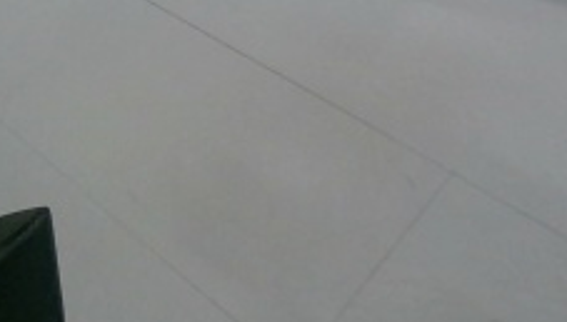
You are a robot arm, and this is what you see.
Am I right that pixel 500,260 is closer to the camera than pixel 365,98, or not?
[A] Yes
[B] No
[A] Yes
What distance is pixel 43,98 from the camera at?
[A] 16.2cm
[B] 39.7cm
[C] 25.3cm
[C] 25.3cm
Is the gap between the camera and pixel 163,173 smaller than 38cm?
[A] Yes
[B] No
[A] Yes
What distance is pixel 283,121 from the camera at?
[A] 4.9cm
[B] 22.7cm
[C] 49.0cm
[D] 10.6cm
[B] 22.7cm
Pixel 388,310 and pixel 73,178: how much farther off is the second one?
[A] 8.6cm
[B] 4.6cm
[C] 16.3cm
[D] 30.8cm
[B] 4.6cm
